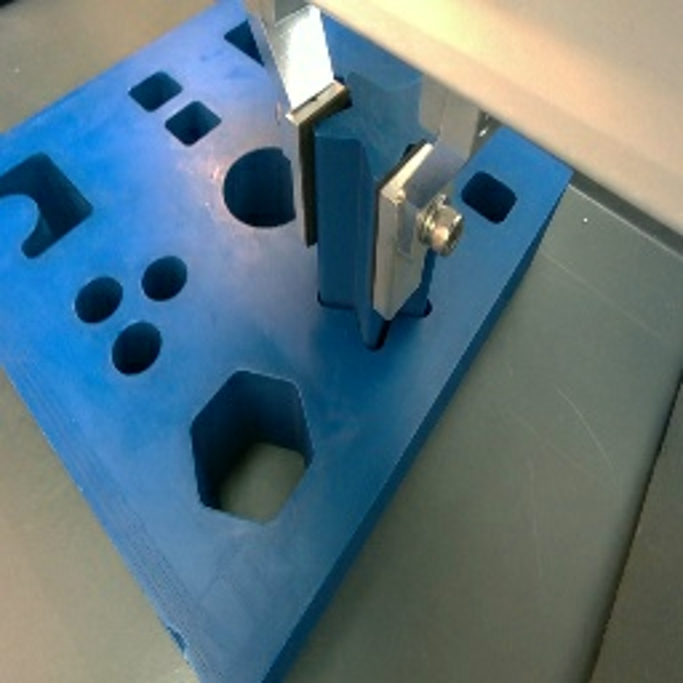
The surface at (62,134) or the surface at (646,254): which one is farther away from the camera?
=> the surface at (646,254)
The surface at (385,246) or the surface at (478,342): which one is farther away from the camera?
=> the surface at (478,342)
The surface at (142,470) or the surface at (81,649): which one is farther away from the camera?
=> the surface at (81,649)
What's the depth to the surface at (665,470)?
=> ~19.0 cm
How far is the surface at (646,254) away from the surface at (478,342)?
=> ~16.4 cm
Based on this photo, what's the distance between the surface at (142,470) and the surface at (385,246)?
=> ~9.6 cm
